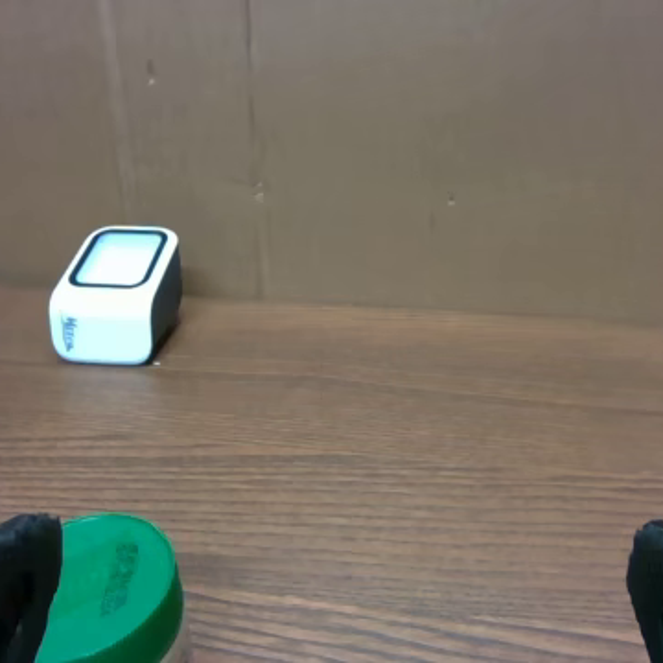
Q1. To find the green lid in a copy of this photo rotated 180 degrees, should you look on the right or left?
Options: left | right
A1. right

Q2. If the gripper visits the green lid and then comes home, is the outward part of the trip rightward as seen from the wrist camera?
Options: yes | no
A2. no

